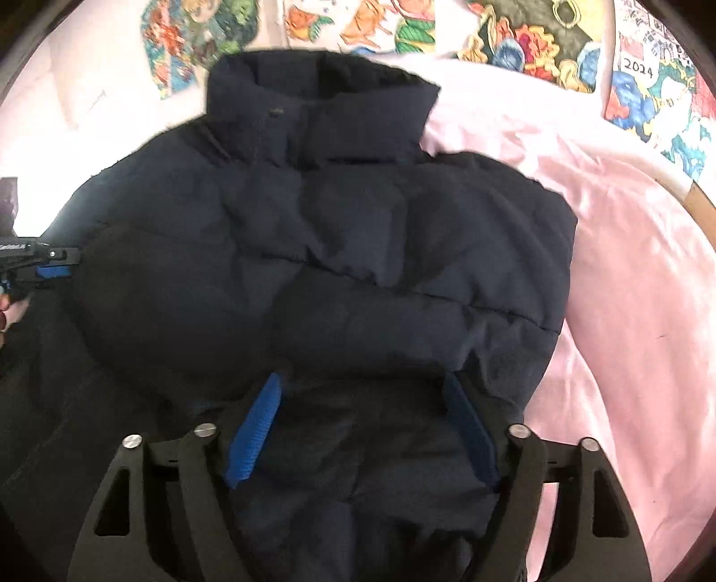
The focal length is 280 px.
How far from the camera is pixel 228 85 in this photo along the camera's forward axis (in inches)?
7.63

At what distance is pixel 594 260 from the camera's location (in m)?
0.170

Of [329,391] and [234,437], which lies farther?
[329,391]

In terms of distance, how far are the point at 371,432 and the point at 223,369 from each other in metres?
0.083

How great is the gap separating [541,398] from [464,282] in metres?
0.096

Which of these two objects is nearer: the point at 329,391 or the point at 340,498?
the point at 340,498

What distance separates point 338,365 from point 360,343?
0.62 inches

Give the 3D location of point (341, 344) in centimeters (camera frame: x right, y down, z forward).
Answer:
(-1.0, 2.2, 13.3)

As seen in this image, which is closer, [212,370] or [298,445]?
[298,445]

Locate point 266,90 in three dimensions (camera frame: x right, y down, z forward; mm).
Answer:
(-99, -217, 214)

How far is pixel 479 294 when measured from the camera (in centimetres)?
14.1

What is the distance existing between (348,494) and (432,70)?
0.502 meters

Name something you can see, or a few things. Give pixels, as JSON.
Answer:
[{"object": "pink sheet", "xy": [627, 278]}]

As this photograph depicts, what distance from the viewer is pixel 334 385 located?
12.6 cm

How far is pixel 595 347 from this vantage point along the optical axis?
0.466ft

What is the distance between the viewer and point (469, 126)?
0.289m

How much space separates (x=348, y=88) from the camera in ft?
0.688

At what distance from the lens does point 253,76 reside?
0.673 feet
